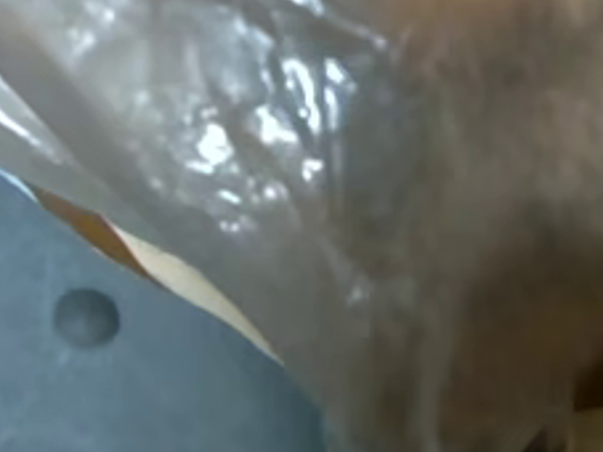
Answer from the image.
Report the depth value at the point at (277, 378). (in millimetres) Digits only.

98

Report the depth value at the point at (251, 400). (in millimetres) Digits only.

98

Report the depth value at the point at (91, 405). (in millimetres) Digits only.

99

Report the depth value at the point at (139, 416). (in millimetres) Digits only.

99

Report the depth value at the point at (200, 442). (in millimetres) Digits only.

99

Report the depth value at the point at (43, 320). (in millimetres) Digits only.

98

